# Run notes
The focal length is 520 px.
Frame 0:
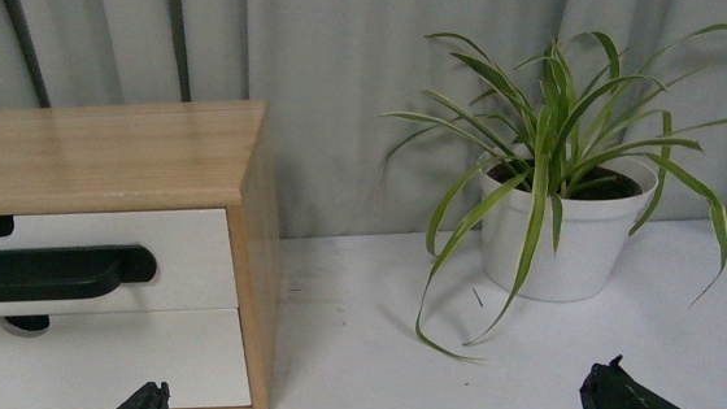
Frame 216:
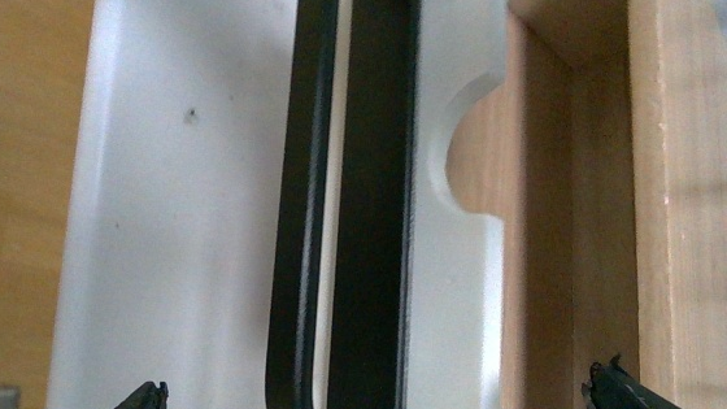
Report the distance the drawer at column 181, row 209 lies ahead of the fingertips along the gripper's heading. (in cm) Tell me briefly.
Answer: Roughly 20.0 centimetres ahead of the tips.
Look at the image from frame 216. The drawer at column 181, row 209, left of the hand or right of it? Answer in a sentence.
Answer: That's left.
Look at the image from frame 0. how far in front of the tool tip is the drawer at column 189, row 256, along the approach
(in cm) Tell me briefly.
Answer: Roughly 23.0 centimetres ahead of the tips.
